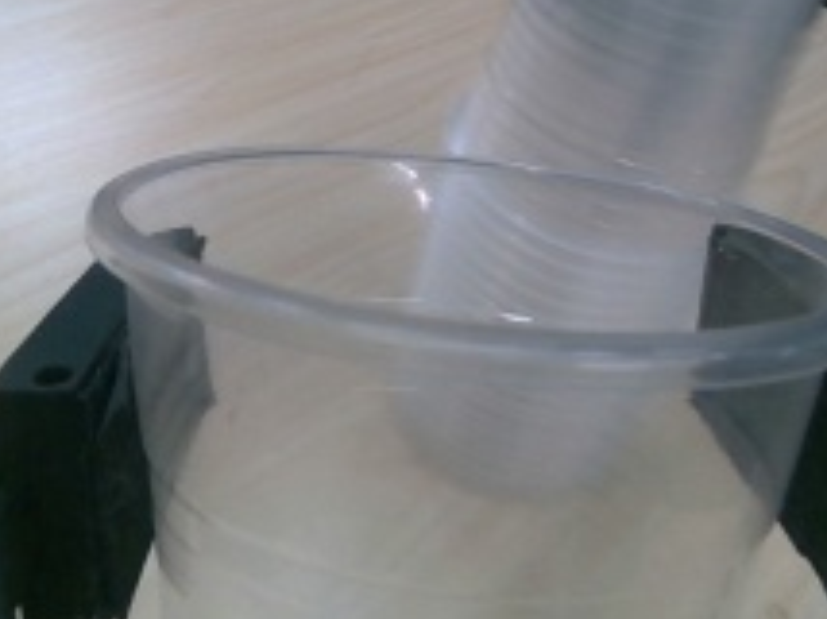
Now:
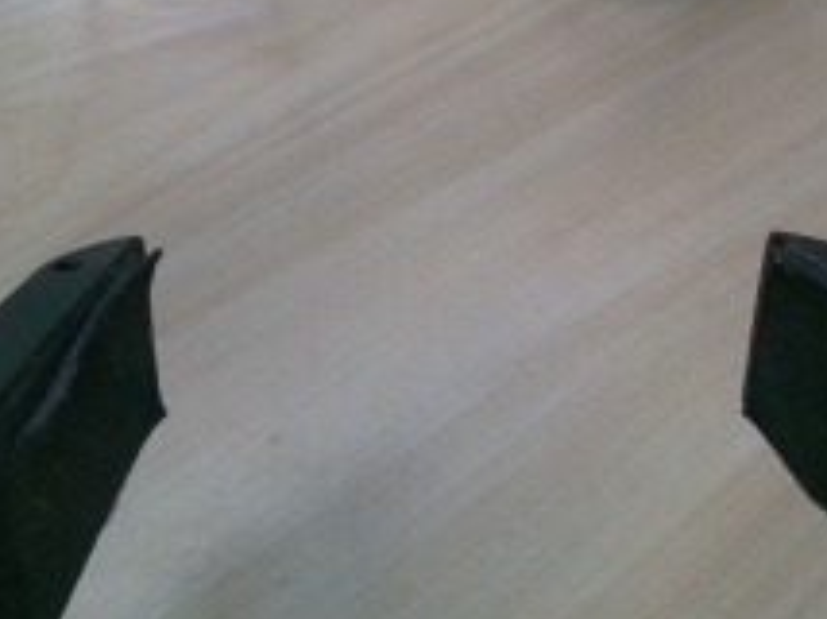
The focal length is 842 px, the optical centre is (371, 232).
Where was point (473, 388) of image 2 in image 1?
out of view
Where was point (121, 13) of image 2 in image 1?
out of view
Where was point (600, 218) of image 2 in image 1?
out of view
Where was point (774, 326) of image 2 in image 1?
on the gripper
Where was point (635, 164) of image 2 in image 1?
out of view
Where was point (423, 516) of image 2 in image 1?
out of view
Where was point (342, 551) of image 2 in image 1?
out of view
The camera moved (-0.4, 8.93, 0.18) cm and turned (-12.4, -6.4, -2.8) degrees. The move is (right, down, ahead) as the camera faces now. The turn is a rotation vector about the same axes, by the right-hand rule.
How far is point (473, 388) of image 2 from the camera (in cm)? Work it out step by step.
Same point in image 1: out of view, so can't triangulate
Depth ≈ 16.1 cm
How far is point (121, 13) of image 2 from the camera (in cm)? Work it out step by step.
Same point in image 1: out of view, so can't triangulate
Depth ≈ 21.0 cm
